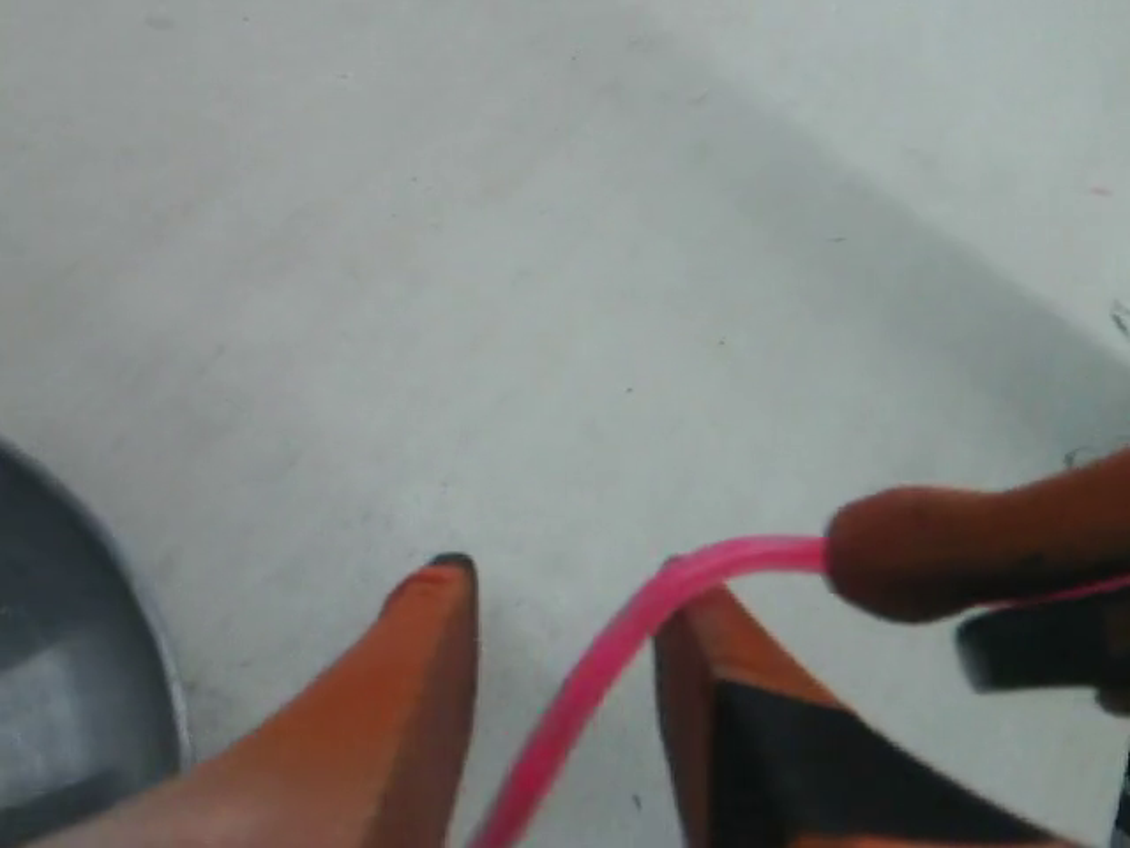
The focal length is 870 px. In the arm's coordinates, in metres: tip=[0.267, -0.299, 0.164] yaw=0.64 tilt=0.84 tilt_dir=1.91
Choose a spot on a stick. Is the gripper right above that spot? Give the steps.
Stick: pixel (601, 691)
Going straight down, the gripper lands at: (399, 705)
Gap right in the picture ≈ 0.060 m
Gap up in the picture ≈ 0.005 m
Picture right, in the arm's axes = (cos(yaw), sin(yaw)) = (cos(0.64), sin(0.64)) = (0.802, 0.597)
Picture up, in the arm's axes = (-sin(yaw), cos(yaw)) = (-0.597, 0.802)
Move = gap right · picture right + gap up · picture up = 0.060 · (0.802, 0.597) + 0.005 · (-0.597, 0.802) = (0.045, 0.040) m
Goal = tip + move = (0.267, -0.299) + (0.045, 0.040) = (0.312, -0.259) m
Distance to move = √(0.045² + 0.040²) = 0.060 m
Lined up (within 0.02 m)? 0.060 ≥ 0.02, so no
